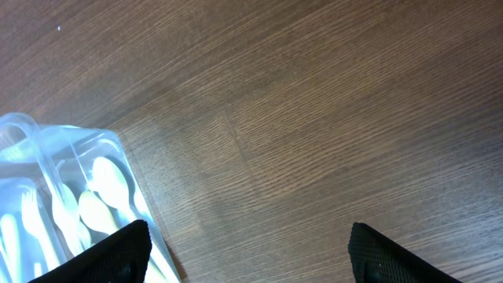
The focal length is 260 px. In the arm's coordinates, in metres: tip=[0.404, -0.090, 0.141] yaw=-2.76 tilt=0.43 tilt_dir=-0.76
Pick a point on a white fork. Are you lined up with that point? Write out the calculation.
White fork: at (30, 213)
Spot straight below the gripper: (279, 171)
Error right in the image ≈ -0.306 m
Error up in the image ≈ -0.066 m
Image right, in the arm's axes = (cos(yaw), sin(yaw)) = (cos(-2.76), sin(-2.76)) = (-0.928, -0.372)
Image up, in the arm's axes = (-sin(yaw), cos(yaw)) = (0.372, -0.928)
Move = error right × image right + error up × image up = -0.306 × (-0.928, -0.372) + (-0.066) × (0.372, -0.928) = (0.259, 0.175) m
New position = tip + move = (0.404, -0.090) + (0.259, 0.175) = (0.663, 0.085) m
Length of the move = √(0.259² + 0.175²) = 0.313 m
Lined up (within 0.02 m)? 0.313 ≥ 0.02, so no
